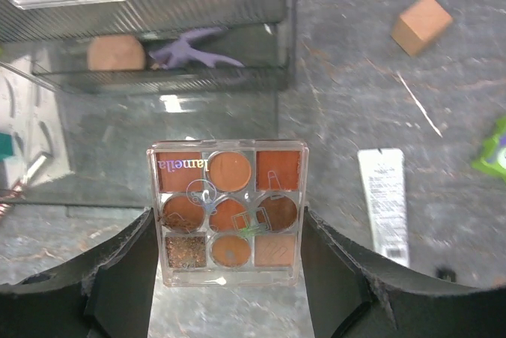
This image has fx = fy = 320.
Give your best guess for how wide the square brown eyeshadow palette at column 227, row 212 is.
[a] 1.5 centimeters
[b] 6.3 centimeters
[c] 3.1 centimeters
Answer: [b]
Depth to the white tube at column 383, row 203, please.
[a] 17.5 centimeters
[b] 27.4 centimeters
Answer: [b]
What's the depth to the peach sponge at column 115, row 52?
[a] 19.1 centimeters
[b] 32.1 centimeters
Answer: [b]
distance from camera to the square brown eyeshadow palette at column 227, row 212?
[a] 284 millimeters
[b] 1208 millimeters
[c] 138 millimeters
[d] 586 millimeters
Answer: [c]
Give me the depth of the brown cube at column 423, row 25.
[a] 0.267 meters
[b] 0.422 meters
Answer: [a]
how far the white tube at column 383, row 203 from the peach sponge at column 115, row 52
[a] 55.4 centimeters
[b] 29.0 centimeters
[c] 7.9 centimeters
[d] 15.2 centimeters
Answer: [b]
